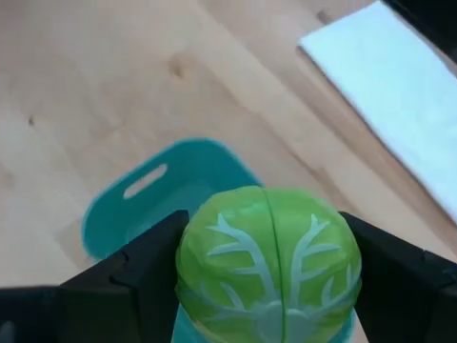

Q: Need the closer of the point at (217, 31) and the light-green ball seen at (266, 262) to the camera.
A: the light-green ball seen at (266, 262)
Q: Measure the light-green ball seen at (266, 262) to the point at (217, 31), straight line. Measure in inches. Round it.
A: about 12 inches
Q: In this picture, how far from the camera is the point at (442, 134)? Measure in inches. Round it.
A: about 11 inches
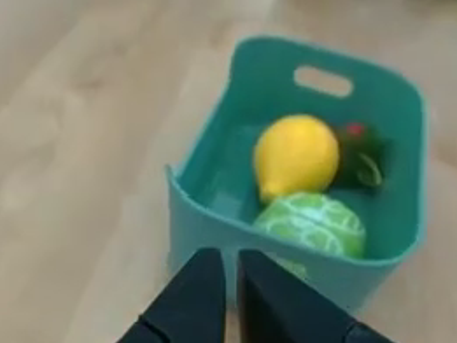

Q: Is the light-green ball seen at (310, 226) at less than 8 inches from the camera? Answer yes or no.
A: no
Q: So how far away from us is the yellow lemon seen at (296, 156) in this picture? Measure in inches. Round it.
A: about 11 inches
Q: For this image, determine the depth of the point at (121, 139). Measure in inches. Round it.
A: about 13 inches
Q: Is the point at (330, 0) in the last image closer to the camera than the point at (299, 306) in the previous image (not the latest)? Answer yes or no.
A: no
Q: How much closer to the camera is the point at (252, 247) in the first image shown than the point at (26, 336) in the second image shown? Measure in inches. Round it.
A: 6 inches
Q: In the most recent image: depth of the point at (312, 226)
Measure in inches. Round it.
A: about 9 inches
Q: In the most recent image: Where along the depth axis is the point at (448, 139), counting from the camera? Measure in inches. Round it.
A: about 15 inches
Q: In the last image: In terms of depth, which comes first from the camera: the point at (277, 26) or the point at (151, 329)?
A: the point at (151, 329)
